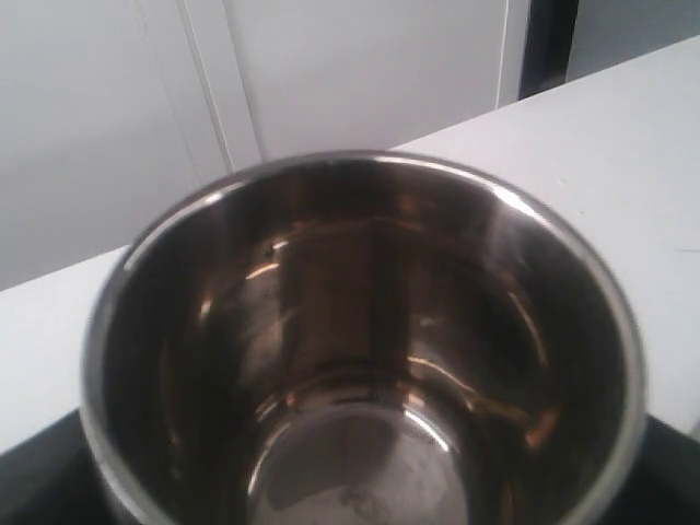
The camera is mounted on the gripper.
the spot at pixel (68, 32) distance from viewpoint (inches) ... 30
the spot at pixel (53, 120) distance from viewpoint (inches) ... 32
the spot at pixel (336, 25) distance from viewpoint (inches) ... 36
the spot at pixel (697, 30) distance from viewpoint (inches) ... 48
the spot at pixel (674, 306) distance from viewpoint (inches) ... 15
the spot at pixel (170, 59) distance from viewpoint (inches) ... 33
